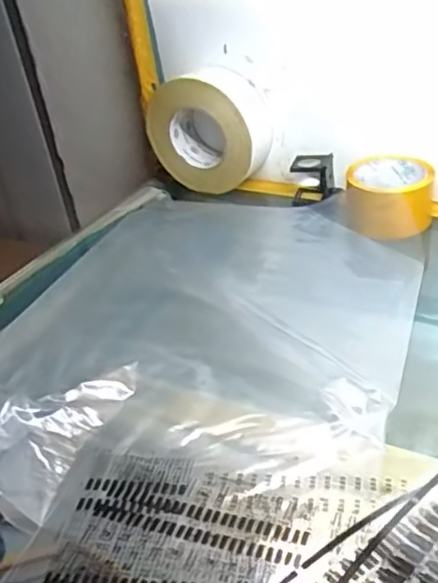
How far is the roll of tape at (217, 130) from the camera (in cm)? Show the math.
Opposite edges: (146, 130), (273, 130)
Real size ≈ 15.5 cm
Apparent size = 273 - 146 = 127 px
Focal length ≈ 620 px
Distance from the camera = focal length · real size / apparent size = 620 · 15.5 / 127 = 75.7 cm
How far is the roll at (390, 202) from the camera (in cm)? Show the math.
Opposite edges: (345, 196), (432, 196)
Real size ≈ 9.4 cm
Apparent size = 432 - 345 = 87 px
Distance from the camera = focal length · real size / apparent size = 620 · 9.4 / 87 = 67.0 cm
